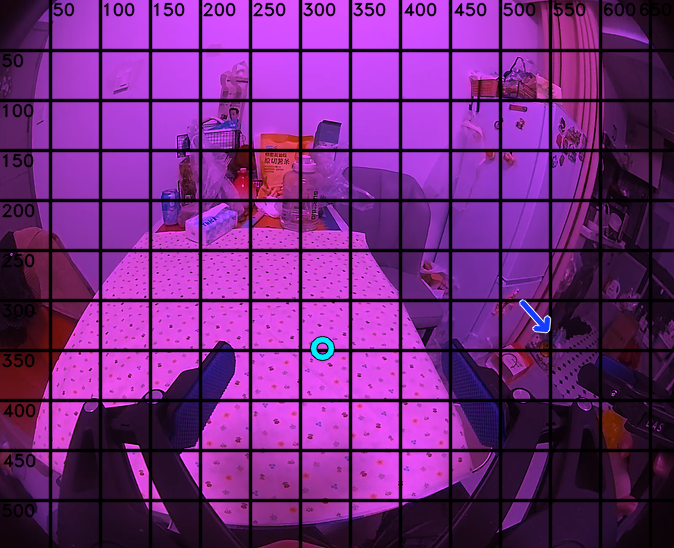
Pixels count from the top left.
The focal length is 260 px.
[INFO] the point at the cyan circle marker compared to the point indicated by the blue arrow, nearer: the point at the cyan circle marker
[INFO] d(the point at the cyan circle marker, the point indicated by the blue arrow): 1978 mm
